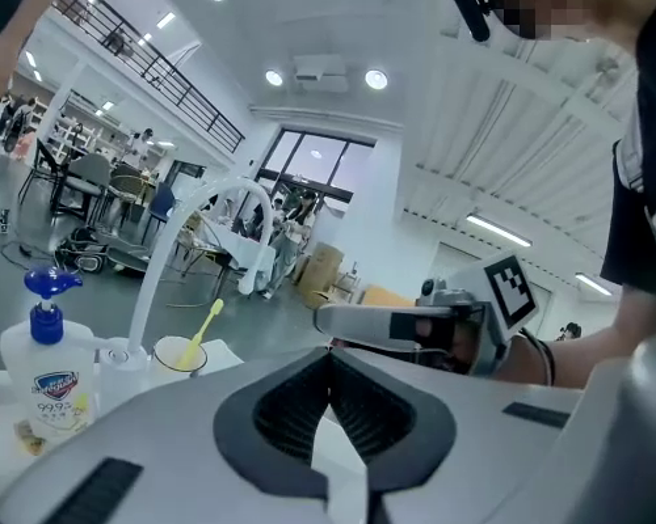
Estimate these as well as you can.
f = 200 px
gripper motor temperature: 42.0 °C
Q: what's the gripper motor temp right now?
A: 42.0 °C
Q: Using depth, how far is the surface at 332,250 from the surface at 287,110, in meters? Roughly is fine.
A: Around 5.0m, point to point.
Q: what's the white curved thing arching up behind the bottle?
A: Looks like a faucet
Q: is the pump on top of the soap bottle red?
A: No, it's blue
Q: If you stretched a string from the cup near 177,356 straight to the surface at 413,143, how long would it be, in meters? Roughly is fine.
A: I'd say 2.5m.
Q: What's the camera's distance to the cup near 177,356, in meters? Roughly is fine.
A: Looks like 0.2m.
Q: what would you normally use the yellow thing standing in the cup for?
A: Brushing teeth
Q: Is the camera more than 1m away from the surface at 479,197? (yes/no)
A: Yes.
